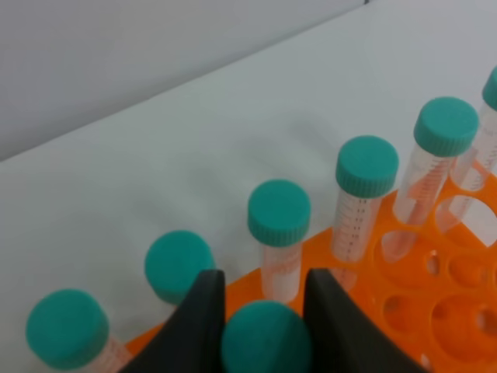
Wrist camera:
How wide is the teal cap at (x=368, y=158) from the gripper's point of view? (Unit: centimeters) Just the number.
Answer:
1.9
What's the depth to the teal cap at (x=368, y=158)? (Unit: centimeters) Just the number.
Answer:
15.6
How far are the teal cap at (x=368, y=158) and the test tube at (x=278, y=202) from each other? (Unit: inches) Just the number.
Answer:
1.3
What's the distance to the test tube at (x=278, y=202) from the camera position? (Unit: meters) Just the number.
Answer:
0.149
